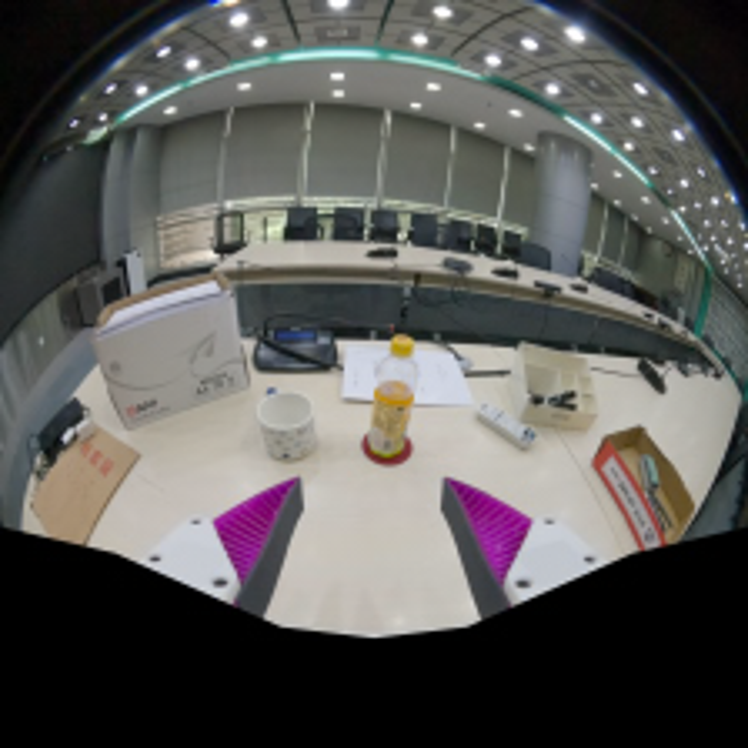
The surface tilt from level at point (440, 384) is 2 deg.
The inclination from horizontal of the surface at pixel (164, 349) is 90 deg.
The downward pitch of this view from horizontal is 34 deg.
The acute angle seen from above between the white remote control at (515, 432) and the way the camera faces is 44 deg.
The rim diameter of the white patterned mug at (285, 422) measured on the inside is 3 inches.
